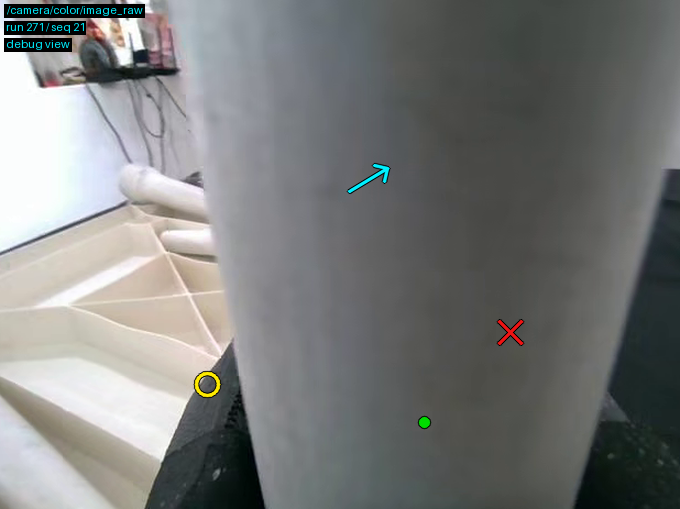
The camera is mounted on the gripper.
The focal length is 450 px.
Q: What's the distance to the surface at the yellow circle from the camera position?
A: 7 centimeters
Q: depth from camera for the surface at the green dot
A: 5 centimeters
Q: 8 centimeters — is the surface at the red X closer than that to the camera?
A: yes
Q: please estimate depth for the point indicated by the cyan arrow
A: 4 centimeters
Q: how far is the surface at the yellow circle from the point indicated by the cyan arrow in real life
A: 5 centimeters
